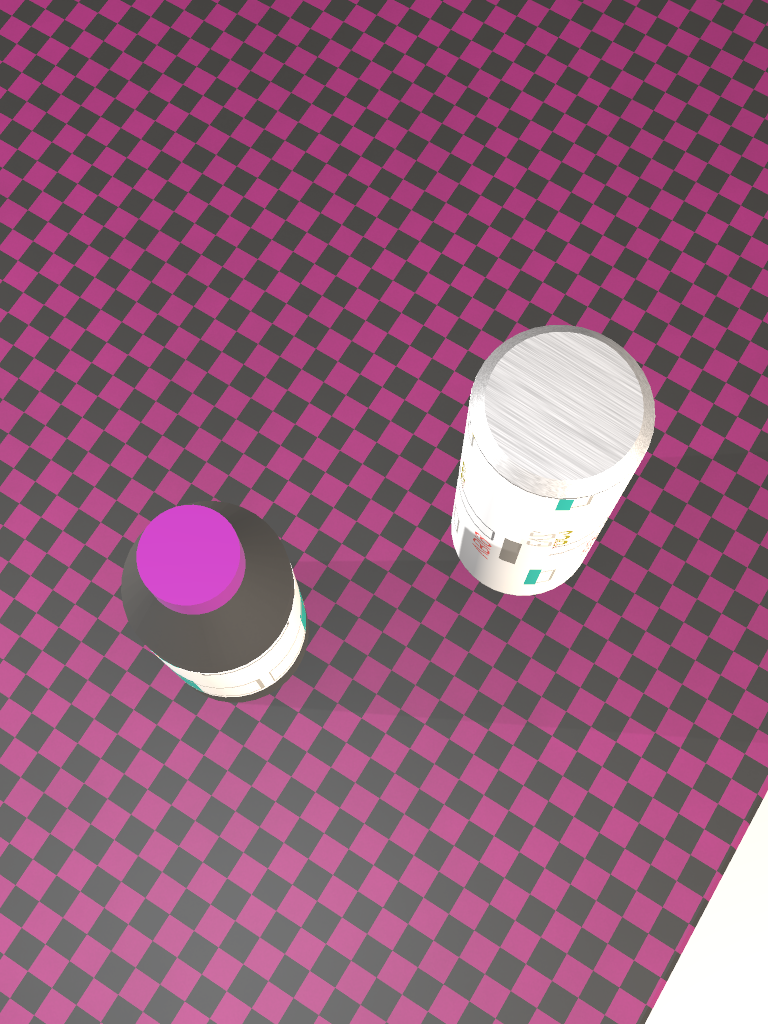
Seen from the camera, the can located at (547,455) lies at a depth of 14 inches.
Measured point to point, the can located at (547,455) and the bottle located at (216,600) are 4 inches apart.
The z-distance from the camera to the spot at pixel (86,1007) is 17 inches.
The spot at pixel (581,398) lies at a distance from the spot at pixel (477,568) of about 5 inches.
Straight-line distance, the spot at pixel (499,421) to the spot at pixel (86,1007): 10 inches.
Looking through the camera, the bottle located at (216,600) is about 14 inches away.
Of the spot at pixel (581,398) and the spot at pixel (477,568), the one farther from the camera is the spot at pixel (477,568).
